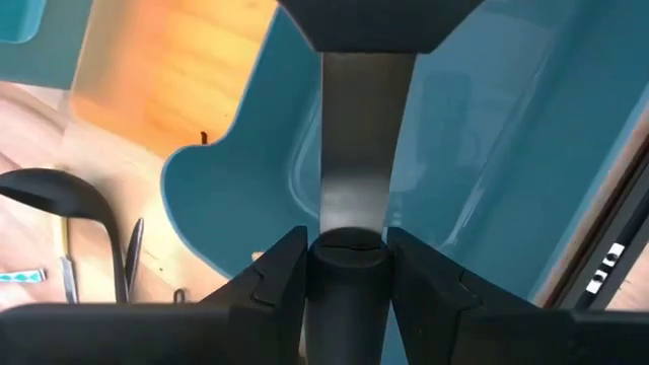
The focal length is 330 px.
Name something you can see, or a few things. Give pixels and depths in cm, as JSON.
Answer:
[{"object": "black spatula", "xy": [354, 152], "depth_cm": 8.6}]

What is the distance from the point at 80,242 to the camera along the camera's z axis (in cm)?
38.4

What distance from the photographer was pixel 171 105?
0.335 m

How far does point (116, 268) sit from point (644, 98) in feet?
1.367

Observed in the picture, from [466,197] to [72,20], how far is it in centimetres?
39.5

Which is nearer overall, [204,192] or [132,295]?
[204,192]

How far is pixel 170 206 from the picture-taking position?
179 millimetres

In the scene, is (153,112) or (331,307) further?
(153,112)

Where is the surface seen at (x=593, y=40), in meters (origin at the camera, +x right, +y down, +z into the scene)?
(0.140, -0.074, 0.166)

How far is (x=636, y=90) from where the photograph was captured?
111 mm

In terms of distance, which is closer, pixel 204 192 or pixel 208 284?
pixel 204 192

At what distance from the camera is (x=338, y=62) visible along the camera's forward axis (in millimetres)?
75

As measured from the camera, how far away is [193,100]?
1.064 ft

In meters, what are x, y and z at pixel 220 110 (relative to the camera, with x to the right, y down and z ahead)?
(-0.096, -0.071, 0.312)

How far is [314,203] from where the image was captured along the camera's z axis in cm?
27.2

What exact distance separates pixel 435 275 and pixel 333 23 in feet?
0.189

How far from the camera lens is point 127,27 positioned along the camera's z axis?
30.9 centimetres

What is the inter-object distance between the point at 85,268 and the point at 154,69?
0.800ft
